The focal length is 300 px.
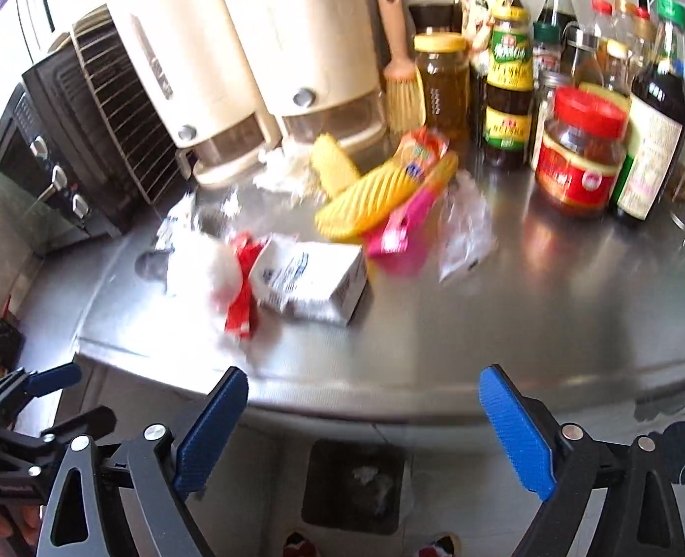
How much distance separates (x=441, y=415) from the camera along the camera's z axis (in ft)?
0.537

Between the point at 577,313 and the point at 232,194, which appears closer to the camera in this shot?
the point at 577,313

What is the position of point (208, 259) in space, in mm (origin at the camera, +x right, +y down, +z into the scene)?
(-94, -14, 198)

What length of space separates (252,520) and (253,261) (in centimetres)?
85.5

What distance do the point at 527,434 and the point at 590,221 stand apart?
26.7 cm

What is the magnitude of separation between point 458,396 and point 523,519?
0.894 meters

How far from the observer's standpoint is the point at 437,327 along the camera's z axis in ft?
0.653

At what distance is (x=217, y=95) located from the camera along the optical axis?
0.321 metres

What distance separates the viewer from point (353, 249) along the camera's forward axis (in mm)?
217

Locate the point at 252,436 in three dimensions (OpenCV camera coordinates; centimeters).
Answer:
(-25.0, 42.4, 71.5)

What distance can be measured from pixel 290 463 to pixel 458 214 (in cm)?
94.7

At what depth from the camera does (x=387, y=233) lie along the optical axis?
9.08 inches

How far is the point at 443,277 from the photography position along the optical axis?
22.0cm

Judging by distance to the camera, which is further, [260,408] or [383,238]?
[383,238]

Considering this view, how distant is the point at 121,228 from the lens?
403 mm

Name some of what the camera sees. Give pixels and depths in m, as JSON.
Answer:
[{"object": "dark bin", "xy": [354, 485], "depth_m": 0.640}, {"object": "pink packet", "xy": [401, 235], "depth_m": 0.221}, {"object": "yellow wrapper", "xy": [371, 200], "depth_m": 0.247}, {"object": "carton", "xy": [312, 274], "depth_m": 0.225}]

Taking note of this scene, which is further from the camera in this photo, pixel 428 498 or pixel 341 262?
pixel 428 498

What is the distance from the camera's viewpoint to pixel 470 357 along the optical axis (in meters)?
0.180
